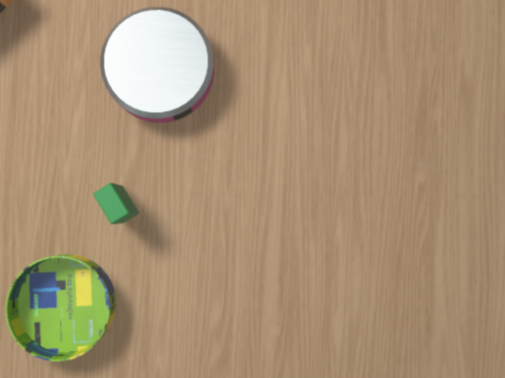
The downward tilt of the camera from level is 87°.
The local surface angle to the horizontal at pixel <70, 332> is 0°.
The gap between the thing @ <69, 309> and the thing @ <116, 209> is 3.7 centimeters.
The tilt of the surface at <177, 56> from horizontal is 0°.
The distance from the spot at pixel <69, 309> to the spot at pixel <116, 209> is 10.3 centimeters.
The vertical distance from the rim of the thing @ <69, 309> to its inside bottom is 2.6 centimeters.
